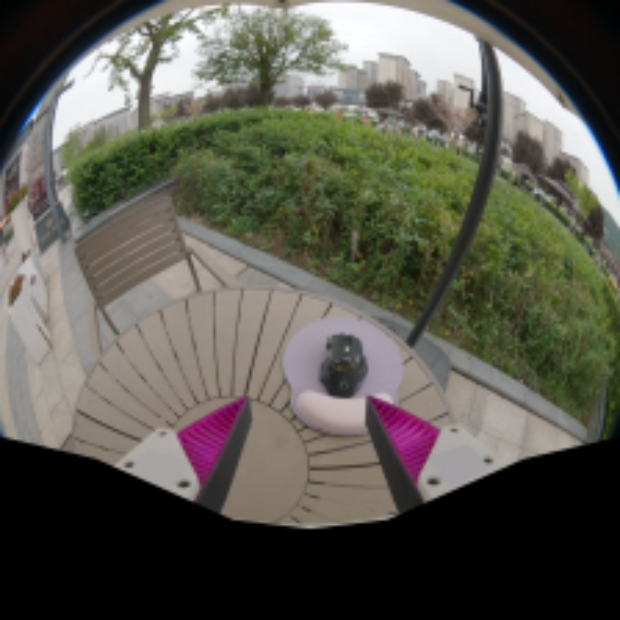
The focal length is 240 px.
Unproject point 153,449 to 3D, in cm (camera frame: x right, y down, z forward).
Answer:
(-7.0, 6.3, 7.6)

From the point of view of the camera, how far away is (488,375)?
1254mm

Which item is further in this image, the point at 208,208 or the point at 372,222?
the point at 208,208

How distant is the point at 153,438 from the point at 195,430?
0.083 feet

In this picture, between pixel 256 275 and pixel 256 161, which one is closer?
pixel 256 275

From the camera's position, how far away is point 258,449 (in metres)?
0.34

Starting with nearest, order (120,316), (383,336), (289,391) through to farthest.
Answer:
(289,391) < (383,336) < (120,316)

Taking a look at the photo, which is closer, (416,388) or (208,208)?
(416,388)

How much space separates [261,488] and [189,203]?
2.82 meters

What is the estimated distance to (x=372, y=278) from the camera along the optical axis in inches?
64.21

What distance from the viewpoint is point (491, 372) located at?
4.162ft

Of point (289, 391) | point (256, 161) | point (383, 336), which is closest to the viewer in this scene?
point (289, 391)

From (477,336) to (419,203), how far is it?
3.180ft

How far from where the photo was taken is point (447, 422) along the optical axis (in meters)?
0.38

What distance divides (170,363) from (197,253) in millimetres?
606

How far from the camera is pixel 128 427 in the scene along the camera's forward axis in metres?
0.32

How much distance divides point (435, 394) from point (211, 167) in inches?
95.34

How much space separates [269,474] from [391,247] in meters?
1.49

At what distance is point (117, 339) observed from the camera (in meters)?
0.44

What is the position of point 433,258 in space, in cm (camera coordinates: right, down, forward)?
(77.7, -31.9, 137.4)

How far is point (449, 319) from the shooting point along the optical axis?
143.4cm

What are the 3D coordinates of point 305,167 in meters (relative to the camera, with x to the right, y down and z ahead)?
(-0.036, -1.117, 1.679)

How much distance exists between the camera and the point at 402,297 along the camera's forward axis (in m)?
1.58
